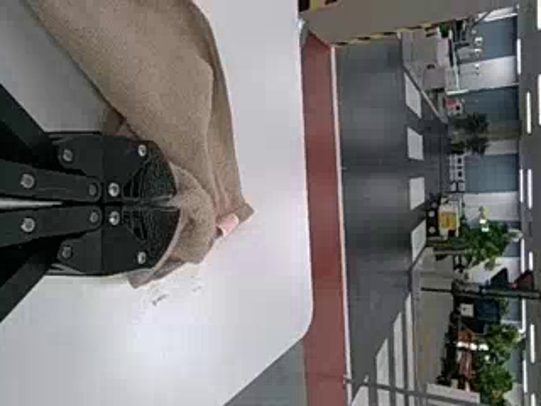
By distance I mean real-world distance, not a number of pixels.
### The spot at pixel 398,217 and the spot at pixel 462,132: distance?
roughly 9.20 m

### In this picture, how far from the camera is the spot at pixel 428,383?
7.09 m.

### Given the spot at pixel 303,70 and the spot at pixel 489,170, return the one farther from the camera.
The spot at pixel 489,170, it's more distant.

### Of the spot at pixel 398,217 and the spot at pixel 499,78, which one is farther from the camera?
Looks like the spot at pixel 499,78.

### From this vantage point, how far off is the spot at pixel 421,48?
That's 6.04 m.

